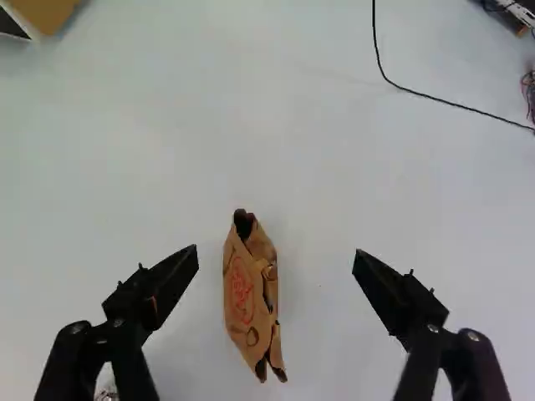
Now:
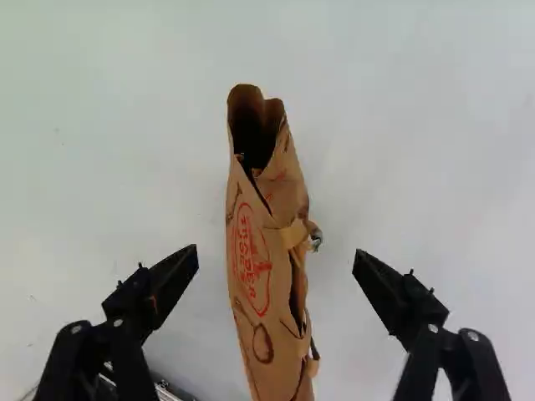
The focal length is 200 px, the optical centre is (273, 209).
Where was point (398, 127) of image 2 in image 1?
[327, 205]
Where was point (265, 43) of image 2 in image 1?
[244, 165]
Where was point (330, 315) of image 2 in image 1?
[303, 341]
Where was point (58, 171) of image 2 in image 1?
[104, 248]
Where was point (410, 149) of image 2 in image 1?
[337, 217]
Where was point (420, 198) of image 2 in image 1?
[349, 247]
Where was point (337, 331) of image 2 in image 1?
[310, 355]
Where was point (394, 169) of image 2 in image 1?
[329, 230]
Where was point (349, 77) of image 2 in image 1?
[294, 180]
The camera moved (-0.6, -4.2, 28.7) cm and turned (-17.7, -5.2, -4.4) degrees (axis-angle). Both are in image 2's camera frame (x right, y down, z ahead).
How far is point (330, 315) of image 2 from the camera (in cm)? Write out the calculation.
Same point in image 1: (303, 341)
Lens distortion: small
Corrected for the turn = (303, 341) rotated by (17.7, 5.2, 4.4) degrees = (310, 269)
Parallax in y = 269 - 315 = -46 px
Pixels from centre = 269 - 209 = 60 px
Depth = (focal length × move down - pixels from centre × move ahead) / parallax = (200 × (-4.2) - 60 × 28.7) / (-46) = (-840 - 1722) / (-46) = -2562 / (-46) = 55.7 cm
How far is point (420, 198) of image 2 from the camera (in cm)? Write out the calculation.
Same point in image 1: (349, 247)
Lens distortion: small
Corrected for the turn = (349, 247) rotated by (17.7, 5.2, 4.4) degrees = (368, 192)
Parallax in x = 368 - 420 = -52 px
Pixels from centre = 368 - 273 = 95 px
Depth = (focal length × move right - pixels from centre × move ahead) / parallax = (200 × (-0.6) - 95 × 28.7) / (-52) = (-120 - 2726.5) / (-52) = -2846.5 / (-52) = 54.7 cm
